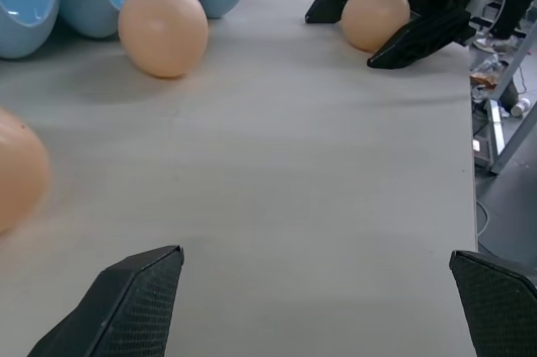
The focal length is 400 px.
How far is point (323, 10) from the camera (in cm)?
30.1
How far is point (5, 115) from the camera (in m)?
0.11
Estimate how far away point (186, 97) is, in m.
0.19
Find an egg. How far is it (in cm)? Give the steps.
Pixel: (7, 158)
Endpoints: (8, 111), (8, 229)
Apparent span = 229 - 111 = 118 px
Actual span ≈ 3.3 cm
Distance from the camera = focal length × actual span / apparent span = 400 × 3.3 / 118 = 11.2 cm
